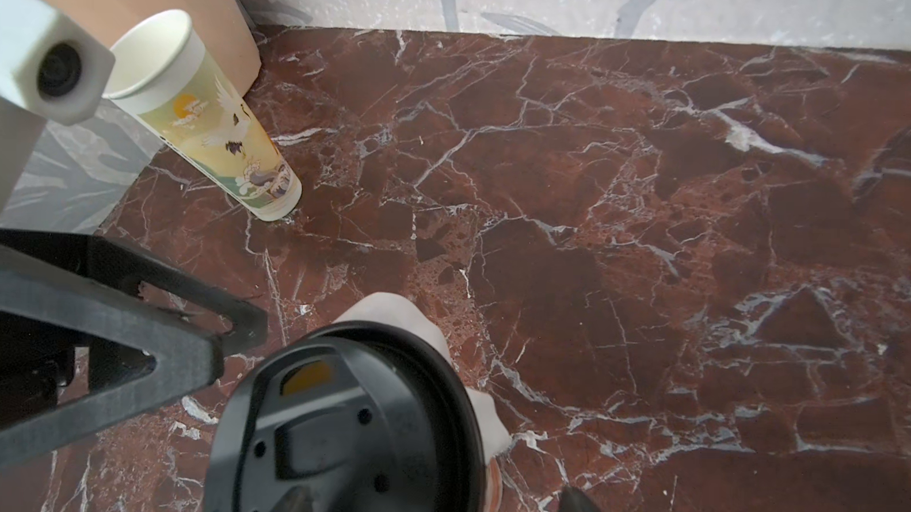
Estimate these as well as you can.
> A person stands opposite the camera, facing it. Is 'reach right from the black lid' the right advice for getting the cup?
yes
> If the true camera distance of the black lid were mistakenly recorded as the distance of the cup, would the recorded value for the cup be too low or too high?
too low
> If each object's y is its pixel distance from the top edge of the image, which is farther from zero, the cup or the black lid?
the black lid
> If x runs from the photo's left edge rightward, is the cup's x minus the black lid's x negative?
yes
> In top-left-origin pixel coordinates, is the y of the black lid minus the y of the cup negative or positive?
positive
